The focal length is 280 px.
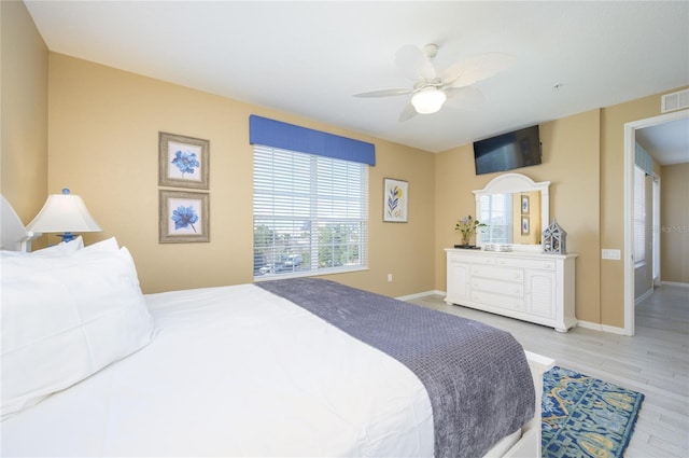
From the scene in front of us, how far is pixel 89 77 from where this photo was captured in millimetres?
2354

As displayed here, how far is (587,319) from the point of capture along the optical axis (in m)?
3.32

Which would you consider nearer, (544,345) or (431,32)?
(431,32)

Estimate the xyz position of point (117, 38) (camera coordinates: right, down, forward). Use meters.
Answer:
(-1.70, -1.43, 2.07)

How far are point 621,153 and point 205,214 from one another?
15.1 ft

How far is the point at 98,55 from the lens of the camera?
7.48 ft

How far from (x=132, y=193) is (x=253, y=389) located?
2537 millimetres

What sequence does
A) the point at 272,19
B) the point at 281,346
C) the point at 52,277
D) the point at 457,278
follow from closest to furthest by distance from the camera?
the point at 52,277 → the point at 281,346 → the point at 272,19 → the point at 457,278

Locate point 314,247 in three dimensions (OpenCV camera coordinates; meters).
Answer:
(-0.40, 0.24, 3.70)

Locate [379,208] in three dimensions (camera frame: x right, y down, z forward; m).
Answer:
(0.54, -0.31, 4.24)

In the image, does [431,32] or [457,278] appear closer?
[431,32]

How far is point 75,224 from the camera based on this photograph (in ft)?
5.86

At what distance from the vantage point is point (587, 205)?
334 centimetres

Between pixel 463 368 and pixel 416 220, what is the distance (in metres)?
3.87

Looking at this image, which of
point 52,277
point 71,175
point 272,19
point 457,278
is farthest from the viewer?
point 457,278

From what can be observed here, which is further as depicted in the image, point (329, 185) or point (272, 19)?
point (329, 185)

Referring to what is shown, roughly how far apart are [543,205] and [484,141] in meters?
1.22

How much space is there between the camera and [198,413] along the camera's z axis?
0.69m

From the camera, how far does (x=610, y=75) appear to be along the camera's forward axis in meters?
2.53

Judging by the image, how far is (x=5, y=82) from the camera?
1.50 meters

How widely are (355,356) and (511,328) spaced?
10.2 feet

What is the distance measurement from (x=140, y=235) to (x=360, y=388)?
263cm

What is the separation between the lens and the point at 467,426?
95 centimetres
